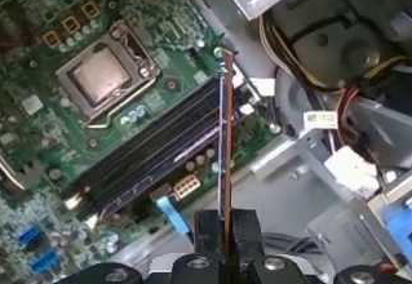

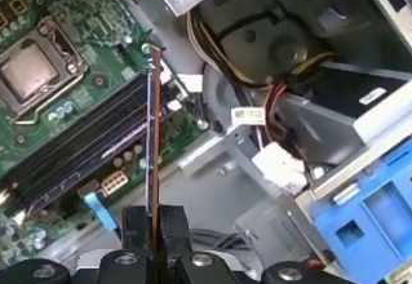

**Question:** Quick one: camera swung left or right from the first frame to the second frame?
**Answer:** right

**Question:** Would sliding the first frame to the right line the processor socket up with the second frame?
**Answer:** no

